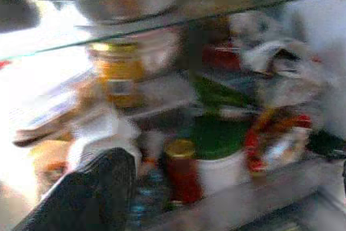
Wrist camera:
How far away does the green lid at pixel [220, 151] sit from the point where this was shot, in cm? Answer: 47.5cm
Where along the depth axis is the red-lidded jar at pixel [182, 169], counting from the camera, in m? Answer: 0.455m
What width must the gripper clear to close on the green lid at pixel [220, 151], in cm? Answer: 8.1cm
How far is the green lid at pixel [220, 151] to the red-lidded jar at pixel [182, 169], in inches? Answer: 2.4in
